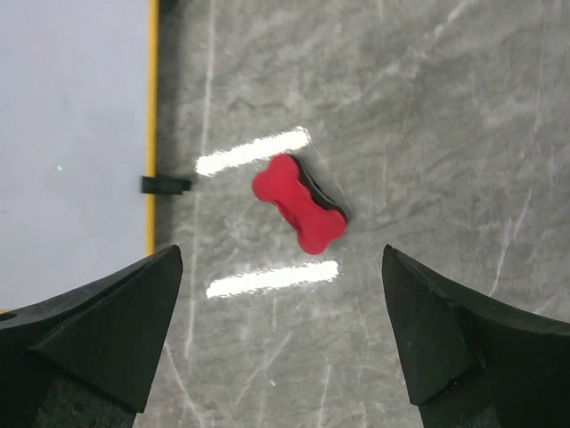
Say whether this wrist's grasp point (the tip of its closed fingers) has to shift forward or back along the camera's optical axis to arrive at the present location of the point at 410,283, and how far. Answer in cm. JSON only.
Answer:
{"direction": "back", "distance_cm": 3.6}

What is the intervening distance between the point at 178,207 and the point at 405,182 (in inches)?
7.24

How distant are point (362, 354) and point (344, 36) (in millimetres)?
234

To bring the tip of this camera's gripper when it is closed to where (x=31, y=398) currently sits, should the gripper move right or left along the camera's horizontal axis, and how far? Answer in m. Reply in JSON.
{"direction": "left", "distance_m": 0.045}

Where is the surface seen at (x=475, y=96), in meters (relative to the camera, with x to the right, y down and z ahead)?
(0.117, -0.074, 0.223)

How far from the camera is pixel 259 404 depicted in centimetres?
30.4

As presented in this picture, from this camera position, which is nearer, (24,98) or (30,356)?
(30,356)

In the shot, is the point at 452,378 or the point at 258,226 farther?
the point at 258,226

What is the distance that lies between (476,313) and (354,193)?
0.584ft

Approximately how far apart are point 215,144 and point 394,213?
0.147m

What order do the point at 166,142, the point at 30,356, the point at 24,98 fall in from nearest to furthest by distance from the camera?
the point at 30,356 < the point at 24,98 < the point at 166,142

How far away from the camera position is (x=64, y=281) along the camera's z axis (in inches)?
11.18

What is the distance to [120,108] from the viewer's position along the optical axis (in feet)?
0.827

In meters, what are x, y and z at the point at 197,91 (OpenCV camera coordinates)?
(-0.075, -0.095, 0.275)

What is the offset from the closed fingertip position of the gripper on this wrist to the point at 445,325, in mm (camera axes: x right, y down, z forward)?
(44, 10, -62)

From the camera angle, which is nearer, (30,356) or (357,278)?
(30,356)

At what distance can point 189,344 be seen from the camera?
315 millimetres

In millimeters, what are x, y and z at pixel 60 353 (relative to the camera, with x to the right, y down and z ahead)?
(-49, 30, 74)

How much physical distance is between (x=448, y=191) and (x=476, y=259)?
51mm

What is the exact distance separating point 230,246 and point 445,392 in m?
0.220

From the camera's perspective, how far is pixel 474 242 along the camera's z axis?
236 millimetres

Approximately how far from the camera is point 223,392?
31.3 cm

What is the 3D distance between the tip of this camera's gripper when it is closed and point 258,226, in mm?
131

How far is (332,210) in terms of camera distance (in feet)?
0.785

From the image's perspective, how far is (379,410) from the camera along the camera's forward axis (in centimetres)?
27.4

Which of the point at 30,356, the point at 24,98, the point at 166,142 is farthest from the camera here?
the point at 166,142

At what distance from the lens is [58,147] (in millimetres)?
246
